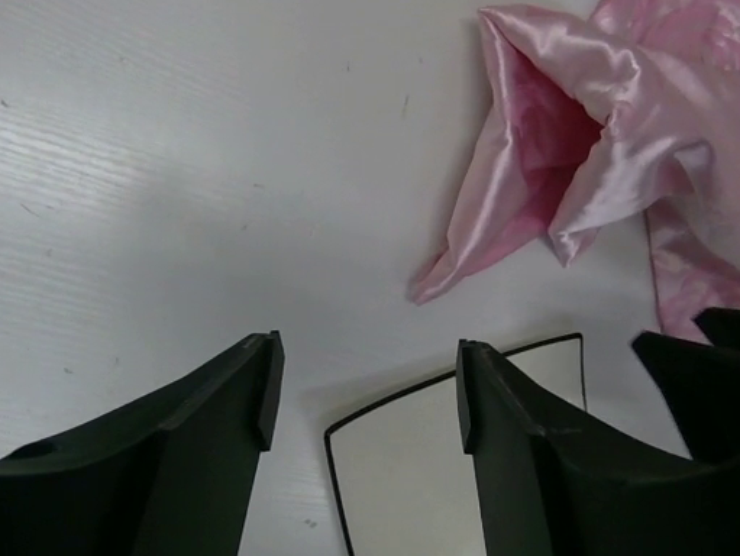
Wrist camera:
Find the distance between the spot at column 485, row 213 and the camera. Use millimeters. 360 millimeters.
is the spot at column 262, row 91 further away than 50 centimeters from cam Nope.
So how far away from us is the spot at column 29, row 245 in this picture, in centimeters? 31.6 centimeters.
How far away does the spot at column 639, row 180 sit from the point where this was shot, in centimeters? 32.5 centimeters.
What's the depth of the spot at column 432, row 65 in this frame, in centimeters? 38.1 centimeters.
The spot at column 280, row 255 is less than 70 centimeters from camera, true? Yep.
